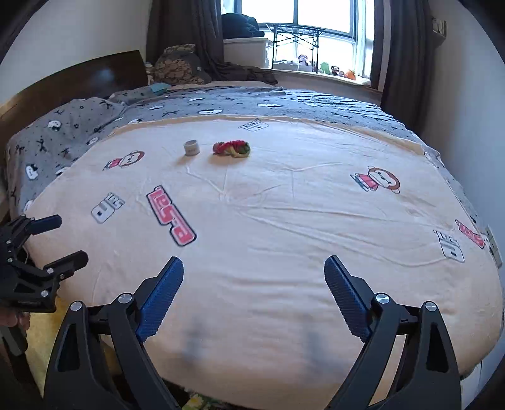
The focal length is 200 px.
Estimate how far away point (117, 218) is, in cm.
25.7
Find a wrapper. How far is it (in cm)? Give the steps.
Location: (232, 147)
Edges: (212, 149), (250, 149)
Span in pixels = 250 − 212 = 38 px
Actual span ≈ 7.7 cm
Distance from the camera = focal length × actual span ÷ span in pixels = 200 × 7.7 ÷ 38 = 40.5 cm
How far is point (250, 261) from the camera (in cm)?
20.6
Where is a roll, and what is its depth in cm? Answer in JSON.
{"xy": [192, 147], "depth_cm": 38.6}
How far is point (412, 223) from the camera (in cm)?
23.6
